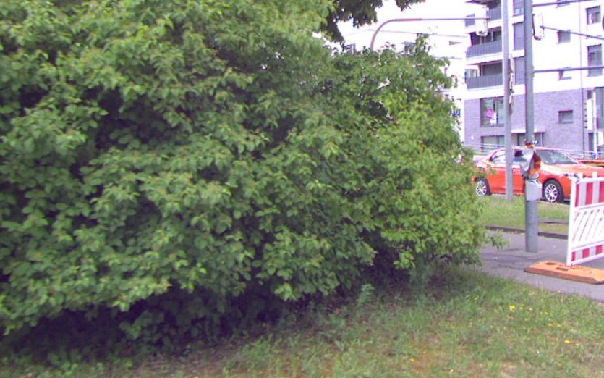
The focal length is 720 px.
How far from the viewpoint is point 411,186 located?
6.23 m

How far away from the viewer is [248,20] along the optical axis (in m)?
5.38

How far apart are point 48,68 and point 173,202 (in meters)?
1.21

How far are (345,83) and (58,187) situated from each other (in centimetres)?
403

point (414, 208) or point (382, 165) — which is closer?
point (414, 208)

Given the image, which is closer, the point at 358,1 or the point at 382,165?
the point at 382,165

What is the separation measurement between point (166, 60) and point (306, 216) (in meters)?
2.02

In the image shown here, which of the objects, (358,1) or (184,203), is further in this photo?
(358,1)

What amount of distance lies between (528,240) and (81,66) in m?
7.15

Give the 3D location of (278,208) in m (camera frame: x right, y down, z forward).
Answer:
(-0.18, 0.13, 5.20)

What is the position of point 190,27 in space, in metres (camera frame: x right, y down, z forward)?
(-0.86, -1.19, 5.38)

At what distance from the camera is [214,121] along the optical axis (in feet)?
16.8

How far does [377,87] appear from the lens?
7677 mm

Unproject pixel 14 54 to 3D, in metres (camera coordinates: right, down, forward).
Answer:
(-2.01, -0.90, 4.85)

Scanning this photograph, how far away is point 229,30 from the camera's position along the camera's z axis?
5.33m

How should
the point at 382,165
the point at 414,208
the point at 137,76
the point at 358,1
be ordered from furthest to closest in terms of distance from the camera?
the point at 358,1 > the point at 382,165 > the point at 414,208 > the point at 137,76

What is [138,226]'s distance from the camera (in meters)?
4.76

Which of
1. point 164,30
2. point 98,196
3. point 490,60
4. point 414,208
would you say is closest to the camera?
point 98,196

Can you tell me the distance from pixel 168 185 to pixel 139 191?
0.38 m

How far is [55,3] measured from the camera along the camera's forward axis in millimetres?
5144

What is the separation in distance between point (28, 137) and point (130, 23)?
1107 millimetres

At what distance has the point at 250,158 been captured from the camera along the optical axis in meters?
5.52

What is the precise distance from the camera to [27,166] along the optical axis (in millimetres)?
4533
